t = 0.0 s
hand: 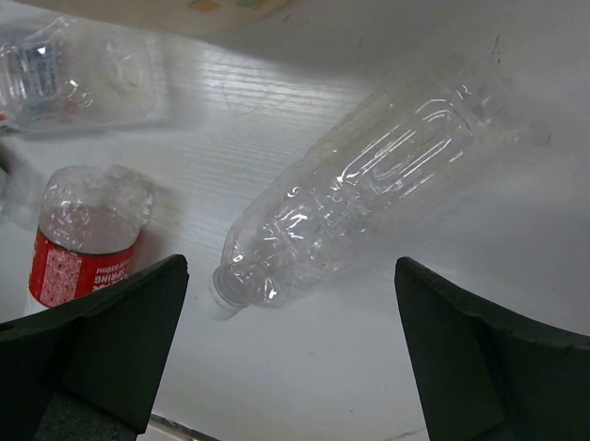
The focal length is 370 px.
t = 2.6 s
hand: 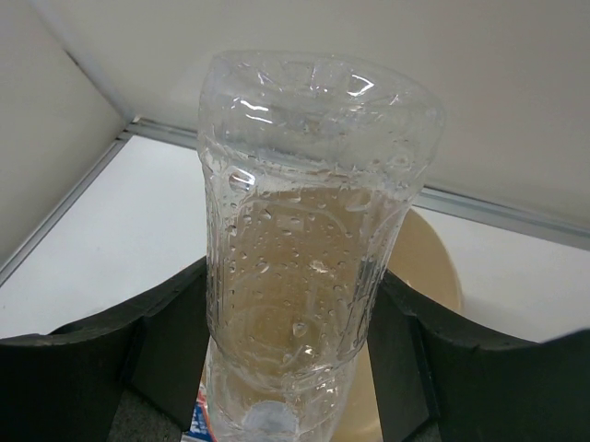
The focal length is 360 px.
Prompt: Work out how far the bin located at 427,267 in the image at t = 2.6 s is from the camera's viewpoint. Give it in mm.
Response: 337 millimetres.

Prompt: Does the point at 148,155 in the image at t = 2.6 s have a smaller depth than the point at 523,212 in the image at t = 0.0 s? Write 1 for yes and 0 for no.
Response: 0

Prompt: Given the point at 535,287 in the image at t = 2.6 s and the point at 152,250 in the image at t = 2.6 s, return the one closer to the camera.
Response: The point at 535,287 in the image at t = 2.6 s.

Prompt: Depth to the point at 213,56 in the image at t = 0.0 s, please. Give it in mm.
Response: 236 millimetres.

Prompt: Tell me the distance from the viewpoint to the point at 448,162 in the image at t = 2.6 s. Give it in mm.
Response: 556 millimetres.

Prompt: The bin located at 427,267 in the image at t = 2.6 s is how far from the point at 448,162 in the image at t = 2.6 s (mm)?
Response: 278 millimetres.

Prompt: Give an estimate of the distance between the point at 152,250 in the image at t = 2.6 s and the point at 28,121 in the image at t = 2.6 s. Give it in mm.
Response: 411 millimetres.

